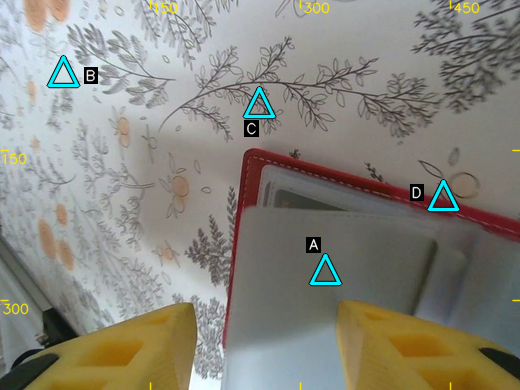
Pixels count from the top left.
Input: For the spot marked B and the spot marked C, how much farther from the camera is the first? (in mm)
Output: 96 millimeters.
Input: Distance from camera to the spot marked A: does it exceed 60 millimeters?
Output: Yes.
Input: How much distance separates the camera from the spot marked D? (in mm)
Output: 93 millimeters.
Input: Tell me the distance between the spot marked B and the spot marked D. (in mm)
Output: 249 millimeters.
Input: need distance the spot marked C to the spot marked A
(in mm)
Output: 69 millimeters.
